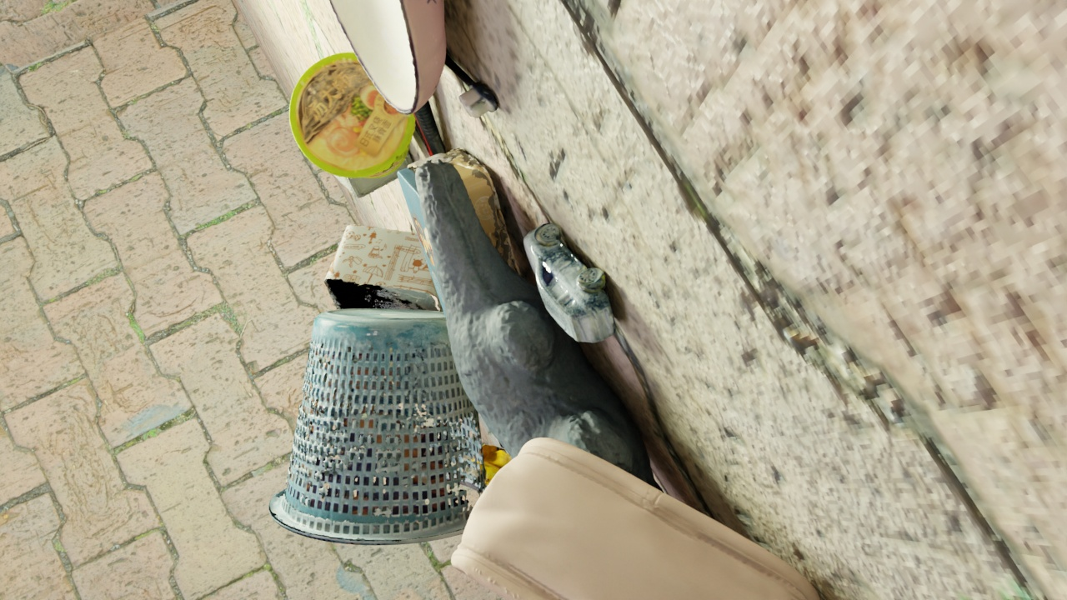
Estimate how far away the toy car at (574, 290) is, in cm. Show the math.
Edges: (552, 223), (592, 343)
Actual size ≈ 7.7 cm
Size in pixels = sqrt((592 - 552)^2 + (343 - 223)^2) = 126 px
Focal length ≈ 760 px
Depth = focal length * actual size / size in pixels = 760 * 7.7 / 126 = 46.4 cm
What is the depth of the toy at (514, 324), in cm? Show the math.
Edges: (425, 162), (656, 486)
Actual size ≈ 28.1 cm
Size in pixels = sqrt((656 - 425)^2 + (486 - 162)^2) = 398 px
Depth = focal length * actual size / size in pixels = 760 * 28.1 / 398 = 53.7 cm
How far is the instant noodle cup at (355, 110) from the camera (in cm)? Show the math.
Edges: (301, 76), (393, 172)
Actual size ≈ 12.9 cm
Size in pixels = sqrt((393 - 301)^2 + (172 - 76)^2) = 133 px
Depth = focal length * actual size / size in pixels = 760 * 12.9 / 133 = 73.7 cm
